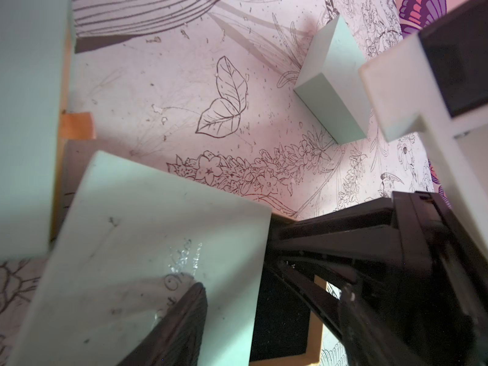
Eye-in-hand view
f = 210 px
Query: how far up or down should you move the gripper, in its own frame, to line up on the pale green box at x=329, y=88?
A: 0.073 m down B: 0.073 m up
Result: B
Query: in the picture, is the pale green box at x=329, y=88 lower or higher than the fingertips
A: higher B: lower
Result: A
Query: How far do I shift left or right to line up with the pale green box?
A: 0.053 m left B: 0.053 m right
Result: B
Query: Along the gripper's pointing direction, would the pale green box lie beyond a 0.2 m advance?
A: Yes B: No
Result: B
